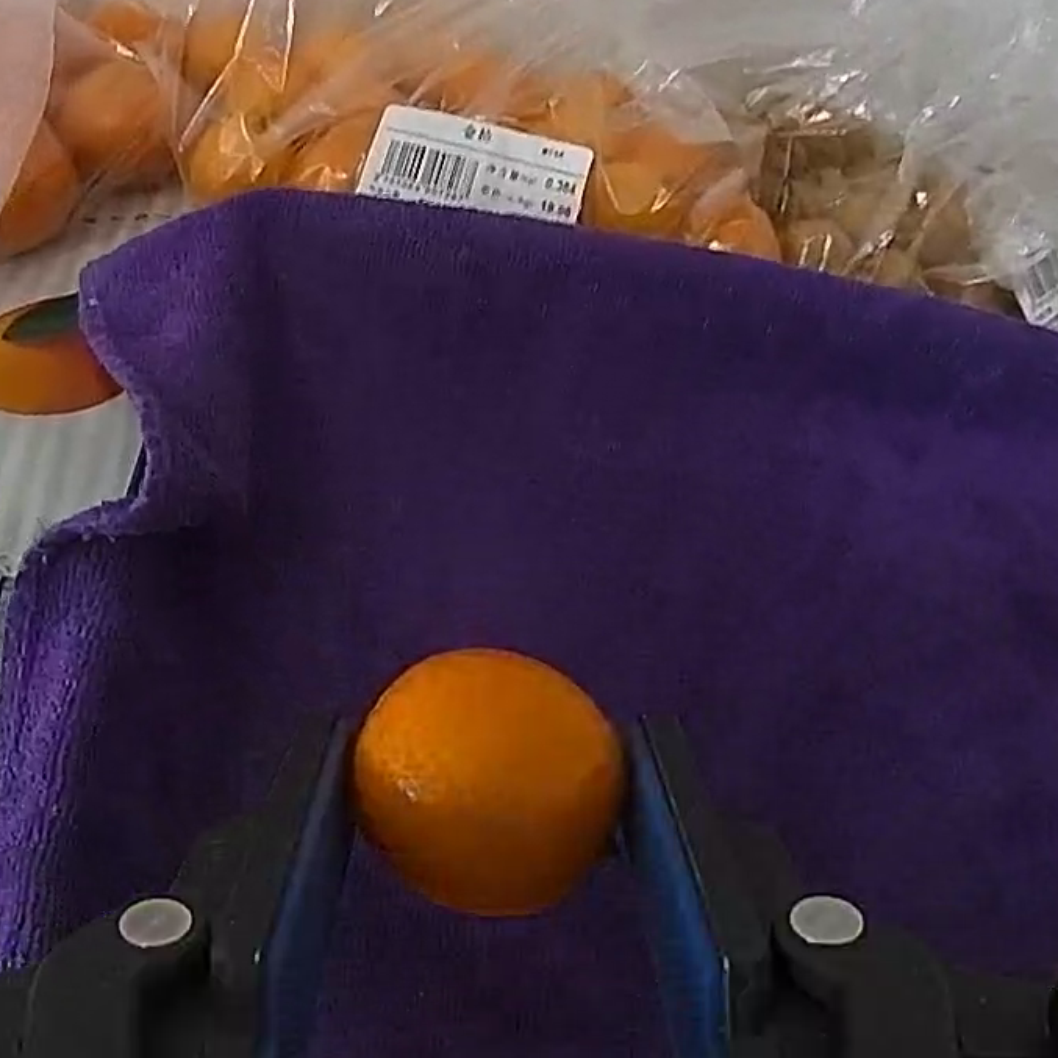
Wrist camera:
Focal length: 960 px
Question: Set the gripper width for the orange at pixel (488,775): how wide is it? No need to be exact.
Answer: 3 cm.

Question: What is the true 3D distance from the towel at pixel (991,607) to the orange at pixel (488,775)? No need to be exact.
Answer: 16 cm.

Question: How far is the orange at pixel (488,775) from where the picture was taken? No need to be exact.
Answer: 11 cm.

